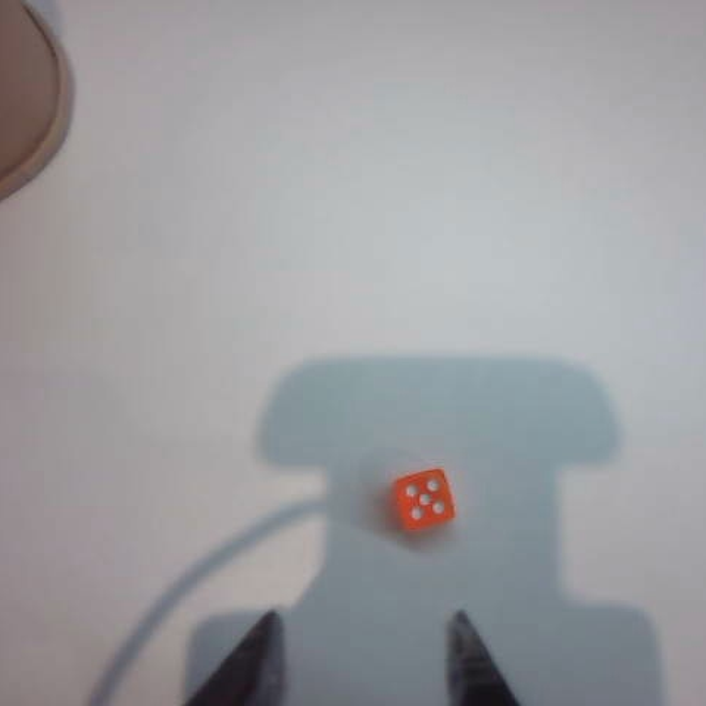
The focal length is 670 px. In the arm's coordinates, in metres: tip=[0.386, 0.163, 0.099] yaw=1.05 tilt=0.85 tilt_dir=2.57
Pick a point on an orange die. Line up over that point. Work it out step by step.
Orange die: pixel (424, 502)
Going straight down, the gripper lands at: (376, 590)
Error right in the picture ≈ 0.010 m
Error up in the picture ≈ 0.018 m
Picture right, in the arm's axes = (cos(yaw), sin(yaw)) = (cos(1.05), sin(1.05)) = (0.498, 0.867)
Picture up, in the arm's axes = (-sin(yaw), cos(yaw)) = (-0.867, 0.498)
Move = error right × picture right + error up × picture up = 0.010 × (0.498, 0.867) + 0.018 × (-0.867, 0.498) = (-0.011, 0.018) m
Goal = tip + move = (0.386, 0.163) + (-0.011, 0.018) = (0.375, 0.181) m
Length of the move = √((-0.011)² + 0.018²) = 0.021 m
Already lined up (within 0.02 m)? 0.021 ≥ 0.02, so no
